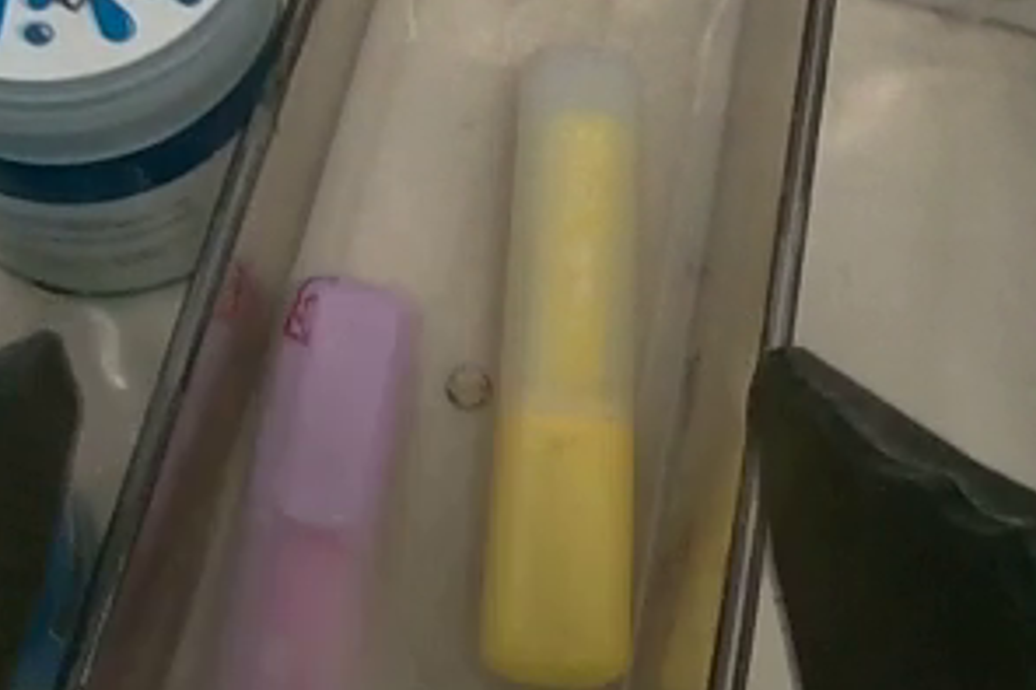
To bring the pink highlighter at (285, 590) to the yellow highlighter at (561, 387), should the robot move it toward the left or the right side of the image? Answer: Right
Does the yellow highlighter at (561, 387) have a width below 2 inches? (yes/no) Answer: Yes
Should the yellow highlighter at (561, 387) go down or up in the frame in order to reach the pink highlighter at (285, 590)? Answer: Down
